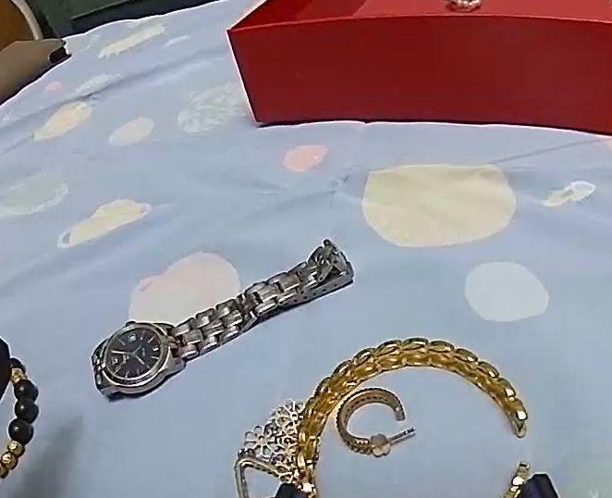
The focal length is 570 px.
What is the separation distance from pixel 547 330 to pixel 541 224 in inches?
1.77

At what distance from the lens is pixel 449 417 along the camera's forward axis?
0.433ft

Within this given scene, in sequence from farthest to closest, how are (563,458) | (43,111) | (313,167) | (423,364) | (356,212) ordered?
(43,111) > (313,167) > (356,212) > (423,364) > (563,458)

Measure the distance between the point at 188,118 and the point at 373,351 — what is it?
19.7 centimetres

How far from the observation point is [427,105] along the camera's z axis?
229 mm

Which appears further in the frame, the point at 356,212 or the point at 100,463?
the point at 356,212

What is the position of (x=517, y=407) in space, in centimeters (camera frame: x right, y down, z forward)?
(5.1, 3.8, 12.7)

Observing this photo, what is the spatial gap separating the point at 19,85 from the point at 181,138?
312mm

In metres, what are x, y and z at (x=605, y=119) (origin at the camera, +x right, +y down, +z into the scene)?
(0.114, -0.055, 0.199)

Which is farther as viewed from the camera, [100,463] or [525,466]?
[100,463]

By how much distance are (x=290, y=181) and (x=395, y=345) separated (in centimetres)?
9.5

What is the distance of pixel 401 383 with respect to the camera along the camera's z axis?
14.3 cm

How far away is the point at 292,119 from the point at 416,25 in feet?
0.252

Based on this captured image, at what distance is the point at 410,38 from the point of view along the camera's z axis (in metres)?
0.209

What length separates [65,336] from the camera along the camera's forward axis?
19.5 cm

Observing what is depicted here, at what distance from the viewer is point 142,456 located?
0.484 feet

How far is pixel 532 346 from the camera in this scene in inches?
5.53

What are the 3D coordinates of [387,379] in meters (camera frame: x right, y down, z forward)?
(0.021, 0.034, 0.145)

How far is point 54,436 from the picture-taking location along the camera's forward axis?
0.531 ft

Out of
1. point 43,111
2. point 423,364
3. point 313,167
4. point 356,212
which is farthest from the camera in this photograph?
point 43,111

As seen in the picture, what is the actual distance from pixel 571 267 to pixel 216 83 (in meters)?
0.240

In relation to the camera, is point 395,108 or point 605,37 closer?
point 605,37

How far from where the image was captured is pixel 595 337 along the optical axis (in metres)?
0.137
